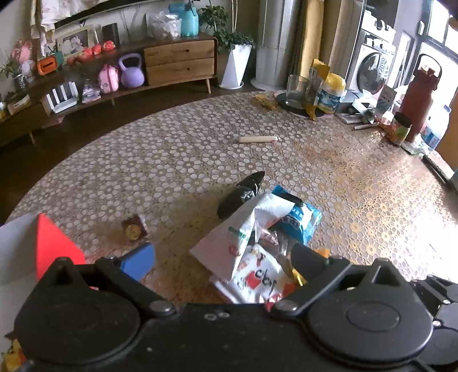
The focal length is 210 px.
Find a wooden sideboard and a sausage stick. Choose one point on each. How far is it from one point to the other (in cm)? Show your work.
Wooden sideboard: pixel (177, 63), depth: about 128.5 cm
Sausage stick: pixel (258, 139), depth: about 41.0 cm
Difference in the image plane: about 92.1 cm
Depth difference = 128.5 - 41.0 = 87.5 cm
Straight-line distance = sqrt(difference in the image plane^2 + depth difference^2) = sqrt(92.1^2 + 87.5^2) = 127.0 cm
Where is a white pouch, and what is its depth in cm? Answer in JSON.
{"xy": [229, 240], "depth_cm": 23.1}
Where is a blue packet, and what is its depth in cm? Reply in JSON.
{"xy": [300, 219], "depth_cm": 26.9}
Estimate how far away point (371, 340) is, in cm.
3.8
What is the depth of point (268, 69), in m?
1.522
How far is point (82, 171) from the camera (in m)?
0.355
